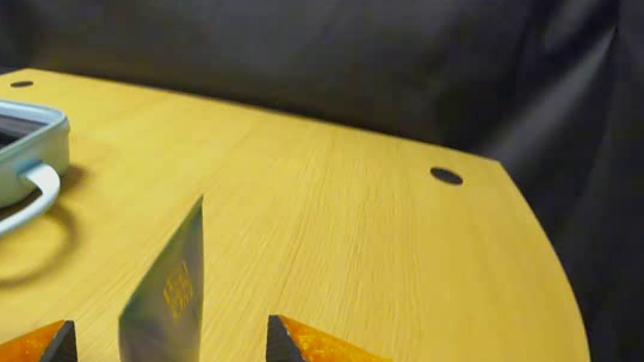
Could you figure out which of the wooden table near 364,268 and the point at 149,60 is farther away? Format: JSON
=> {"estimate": "point at 149,60"}
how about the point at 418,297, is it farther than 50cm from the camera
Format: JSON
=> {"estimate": false}
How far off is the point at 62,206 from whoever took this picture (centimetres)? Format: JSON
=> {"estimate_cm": 33.0}
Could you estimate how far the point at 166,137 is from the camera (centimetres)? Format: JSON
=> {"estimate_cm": 52.7}
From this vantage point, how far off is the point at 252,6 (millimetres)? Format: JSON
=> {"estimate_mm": 641}
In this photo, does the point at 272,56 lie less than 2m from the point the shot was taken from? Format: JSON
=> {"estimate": true}
